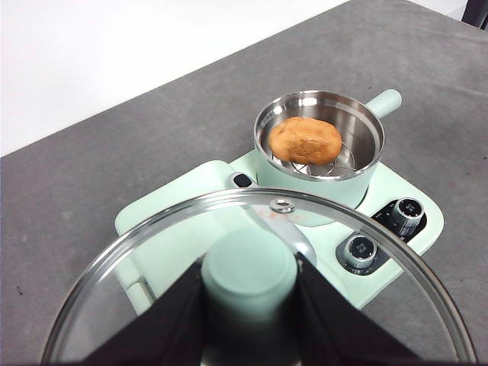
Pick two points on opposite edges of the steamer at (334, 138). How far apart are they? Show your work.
Real size ≈ 15.5 cm
Edge pixels: (255, 119), (382, 150)
Size in the image = √((382 - 255)² + (150 - 119)²) = 131 px
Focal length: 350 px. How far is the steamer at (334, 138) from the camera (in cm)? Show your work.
Distance from the camera = focal length × real size / size in the image = 350 × 15.5 / 131 = 41.4 cm
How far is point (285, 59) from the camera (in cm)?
77.7
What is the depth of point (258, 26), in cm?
80.9
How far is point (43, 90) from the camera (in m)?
0.598
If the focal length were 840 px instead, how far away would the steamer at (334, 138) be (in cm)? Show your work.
Distance from the camera = focal length × real size / size in the image = 840 × 15.5 / 131 = 99.4 cm
